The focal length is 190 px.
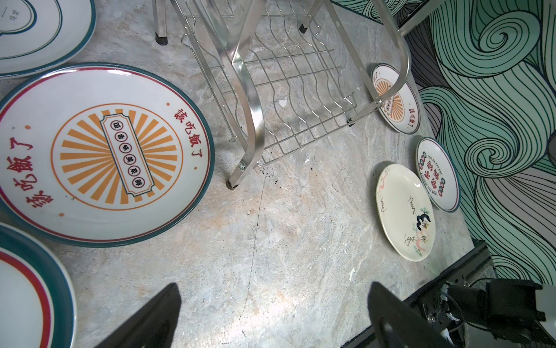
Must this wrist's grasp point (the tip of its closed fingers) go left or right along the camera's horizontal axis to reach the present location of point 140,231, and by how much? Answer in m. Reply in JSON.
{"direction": "left", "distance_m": 0.144}

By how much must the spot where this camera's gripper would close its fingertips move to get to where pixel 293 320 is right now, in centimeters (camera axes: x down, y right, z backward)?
(13.8, 2.8, -18.6)

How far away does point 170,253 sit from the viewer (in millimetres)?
234

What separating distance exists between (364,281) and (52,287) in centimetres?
41.2

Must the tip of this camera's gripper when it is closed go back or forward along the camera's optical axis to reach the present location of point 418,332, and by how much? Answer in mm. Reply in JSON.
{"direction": "back", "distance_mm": 30}

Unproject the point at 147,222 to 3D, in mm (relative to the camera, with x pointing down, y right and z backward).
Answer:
(46, -143, -220)

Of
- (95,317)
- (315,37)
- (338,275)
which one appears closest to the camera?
(95,317)

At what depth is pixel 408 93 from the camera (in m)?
0.579

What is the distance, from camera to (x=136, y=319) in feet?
0.226

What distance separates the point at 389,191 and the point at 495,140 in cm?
42.0

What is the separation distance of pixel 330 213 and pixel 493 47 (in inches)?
26.94

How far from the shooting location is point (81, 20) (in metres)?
0.237

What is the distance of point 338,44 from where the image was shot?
50.7cm

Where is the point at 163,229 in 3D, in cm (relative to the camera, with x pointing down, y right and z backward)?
(5.3, -12.2, -21.6)

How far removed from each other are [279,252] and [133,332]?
0.244 m

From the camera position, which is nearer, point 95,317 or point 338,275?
point 95,317

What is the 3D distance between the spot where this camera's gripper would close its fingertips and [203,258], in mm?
183

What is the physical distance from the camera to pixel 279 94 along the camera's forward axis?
0.372 meters

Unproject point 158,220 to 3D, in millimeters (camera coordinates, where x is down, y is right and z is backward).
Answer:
(45, -132, -223)

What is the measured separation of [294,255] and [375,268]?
0.601 ft

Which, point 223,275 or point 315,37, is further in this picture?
point 315,37

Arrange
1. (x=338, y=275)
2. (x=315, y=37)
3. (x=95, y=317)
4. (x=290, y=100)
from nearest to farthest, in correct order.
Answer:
(x=95, y=317), (x=338, y=275), (x=290, y=100), (x=315, y=37)

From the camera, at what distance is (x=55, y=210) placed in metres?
0.191

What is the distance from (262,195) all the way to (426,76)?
768mm

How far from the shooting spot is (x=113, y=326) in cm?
19.8

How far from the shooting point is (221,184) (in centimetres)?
28.1

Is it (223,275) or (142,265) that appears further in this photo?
(223,275)
